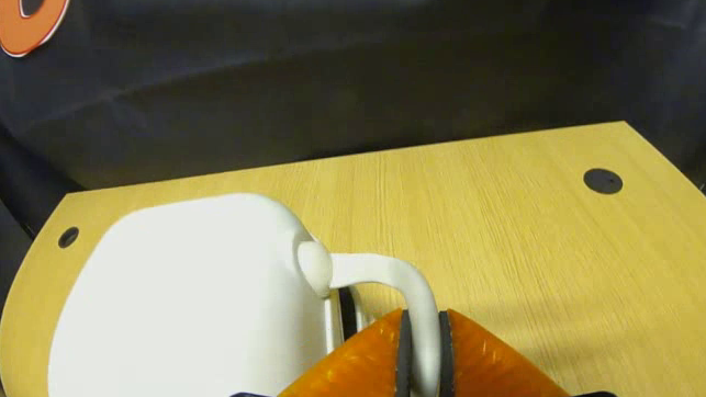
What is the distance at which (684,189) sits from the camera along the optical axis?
0.322 meters

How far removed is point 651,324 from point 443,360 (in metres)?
0.281

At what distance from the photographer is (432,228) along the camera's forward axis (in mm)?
387

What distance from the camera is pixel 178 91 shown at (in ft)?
1.429

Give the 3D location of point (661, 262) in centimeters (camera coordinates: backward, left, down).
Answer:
(-26.4, -32.2, 9.0)

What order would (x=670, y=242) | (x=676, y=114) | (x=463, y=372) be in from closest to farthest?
(x=463, y=372) → (x=670, y=242) → (x=676, y=114)

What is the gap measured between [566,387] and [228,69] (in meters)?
0.535

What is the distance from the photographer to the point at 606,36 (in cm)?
35.1

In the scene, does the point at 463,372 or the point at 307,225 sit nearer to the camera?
the point at 463,372

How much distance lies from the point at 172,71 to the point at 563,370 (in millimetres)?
587

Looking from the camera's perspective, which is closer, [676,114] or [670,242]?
[670,242]

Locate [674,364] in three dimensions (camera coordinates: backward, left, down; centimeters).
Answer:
(-18.1, -27.0, 18.7)

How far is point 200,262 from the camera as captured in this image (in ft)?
0.569

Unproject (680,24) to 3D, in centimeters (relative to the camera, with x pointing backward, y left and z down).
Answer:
(-30.3, -49.8, -31.2)

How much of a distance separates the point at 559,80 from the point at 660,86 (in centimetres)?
21.4

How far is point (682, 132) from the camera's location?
445 millimetres

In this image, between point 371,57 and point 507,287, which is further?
point 371,57

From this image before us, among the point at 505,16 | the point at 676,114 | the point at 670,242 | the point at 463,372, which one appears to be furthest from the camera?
the point at 676,114

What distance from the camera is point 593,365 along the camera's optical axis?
8.56 inches

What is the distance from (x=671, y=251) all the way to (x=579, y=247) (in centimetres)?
11.9

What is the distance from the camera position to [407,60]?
0.404 metres

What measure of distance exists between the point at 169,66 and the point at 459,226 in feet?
1.467

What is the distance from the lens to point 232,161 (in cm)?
52.5
